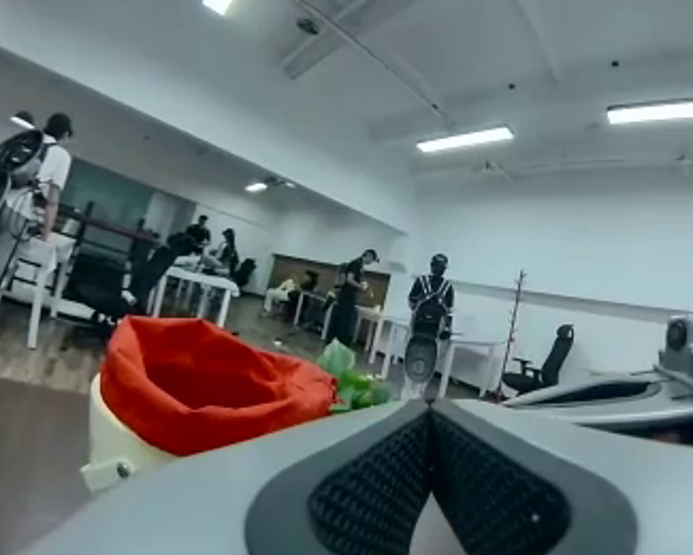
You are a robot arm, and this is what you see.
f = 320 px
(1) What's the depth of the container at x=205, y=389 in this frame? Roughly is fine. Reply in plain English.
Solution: Somewhere near 33cm.
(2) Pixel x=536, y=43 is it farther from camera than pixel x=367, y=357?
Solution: No.
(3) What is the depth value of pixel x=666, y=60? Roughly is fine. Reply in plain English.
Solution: Roughly 149cm.
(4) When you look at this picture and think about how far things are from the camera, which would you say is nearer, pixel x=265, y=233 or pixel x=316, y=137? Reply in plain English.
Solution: Pixel x=316, y=137 is nearer the lens.
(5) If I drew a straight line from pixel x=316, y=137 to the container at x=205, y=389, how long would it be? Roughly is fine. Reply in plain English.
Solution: My estimate is 427cm.
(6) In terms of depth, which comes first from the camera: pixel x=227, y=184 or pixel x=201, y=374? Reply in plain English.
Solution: Going with pixel x=201, y=374.
